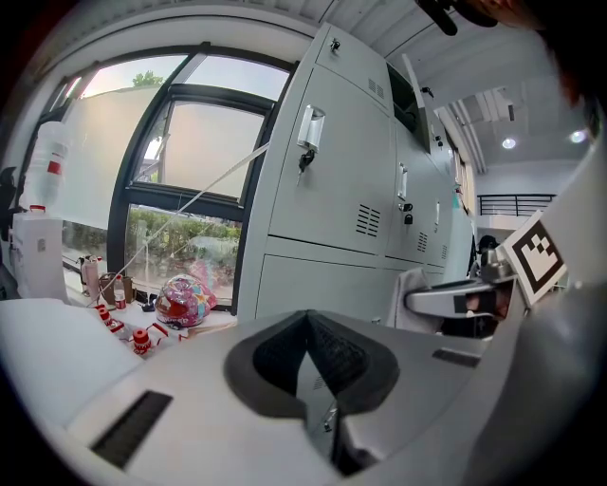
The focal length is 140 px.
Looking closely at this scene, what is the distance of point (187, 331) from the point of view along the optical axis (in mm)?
538

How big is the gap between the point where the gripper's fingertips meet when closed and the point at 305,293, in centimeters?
15.2

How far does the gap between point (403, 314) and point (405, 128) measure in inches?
22.10

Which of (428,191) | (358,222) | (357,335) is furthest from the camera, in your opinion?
(428,191)

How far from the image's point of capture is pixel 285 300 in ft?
0.793

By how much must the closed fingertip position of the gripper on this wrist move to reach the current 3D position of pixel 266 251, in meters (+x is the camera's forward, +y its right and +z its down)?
(0.112, -0.068, -0.040)

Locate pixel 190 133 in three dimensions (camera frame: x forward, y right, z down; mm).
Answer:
(708, -825, -785)

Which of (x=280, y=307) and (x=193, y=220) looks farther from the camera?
(x=193, y=220)

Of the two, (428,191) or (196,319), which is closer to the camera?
(428,191)

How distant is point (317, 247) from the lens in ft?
0.840

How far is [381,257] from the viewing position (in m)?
0.328

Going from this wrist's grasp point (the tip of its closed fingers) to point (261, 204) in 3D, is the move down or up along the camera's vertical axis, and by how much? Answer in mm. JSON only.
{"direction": "up", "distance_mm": 112}

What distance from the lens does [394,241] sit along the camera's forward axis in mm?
343

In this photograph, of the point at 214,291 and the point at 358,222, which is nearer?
the point at 358,222

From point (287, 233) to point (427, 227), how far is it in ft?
1.670

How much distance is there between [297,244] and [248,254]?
0.269 feet

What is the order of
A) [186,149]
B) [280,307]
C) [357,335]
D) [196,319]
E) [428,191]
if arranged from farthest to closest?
[186,149] → [196,319] → [428,191] → [280,307] → [357,335]

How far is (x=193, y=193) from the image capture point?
70.9cm

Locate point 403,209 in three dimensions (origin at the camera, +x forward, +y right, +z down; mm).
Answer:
(338, 267, -90)

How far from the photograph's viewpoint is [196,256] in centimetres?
90.5

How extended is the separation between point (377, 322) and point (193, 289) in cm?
83.5

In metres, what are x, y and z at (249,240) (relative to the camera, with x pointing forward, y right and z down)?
(0.210, -0.084, -0.003)

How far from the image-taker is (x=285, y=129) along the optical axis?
0.211 metres

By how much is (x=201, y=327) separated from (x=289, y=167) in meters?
0.892

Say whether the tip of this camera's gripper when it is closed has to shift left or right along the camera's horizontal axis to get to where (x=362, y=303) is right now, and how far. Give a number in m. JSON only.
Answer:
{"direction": "right", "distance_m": 0.132}

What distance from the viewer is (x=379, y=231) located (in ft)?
1.041

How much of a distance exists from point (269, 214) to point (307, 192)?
76 millimetres
